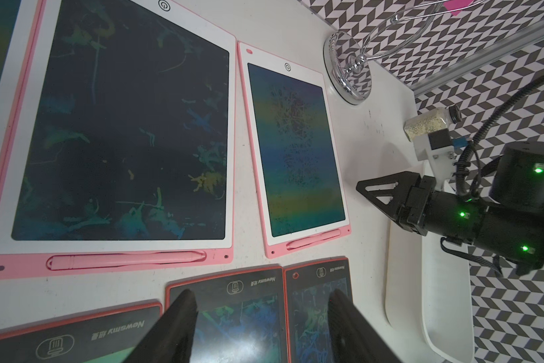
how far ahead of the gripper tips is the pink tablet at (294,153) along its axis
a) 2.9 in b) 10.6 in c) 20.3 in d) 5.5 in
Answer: b
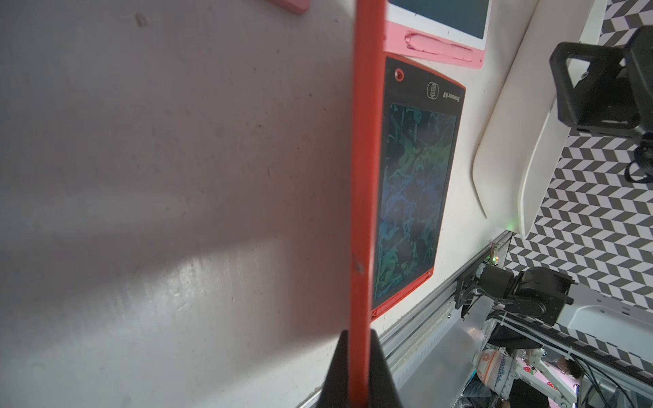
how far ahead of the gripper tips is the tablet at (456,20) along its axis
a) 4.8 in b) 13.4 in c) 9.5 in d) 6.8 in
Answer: d
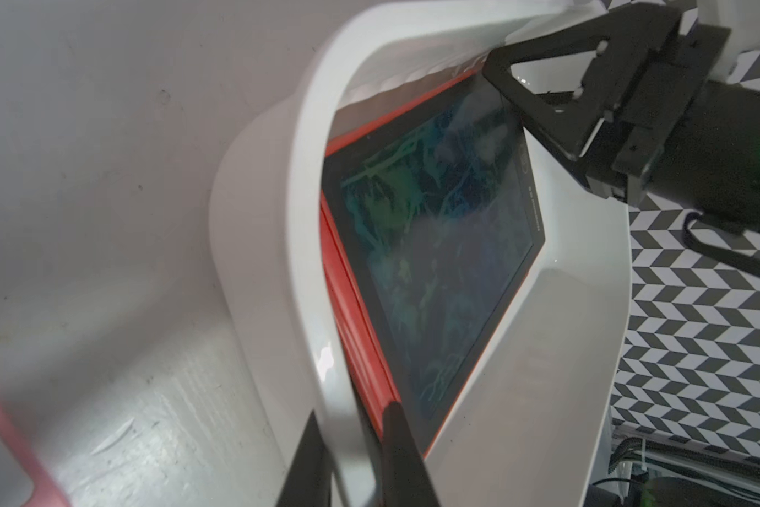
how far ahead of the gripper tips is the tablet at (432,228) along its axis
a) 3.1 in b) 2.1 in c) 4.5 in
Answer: a
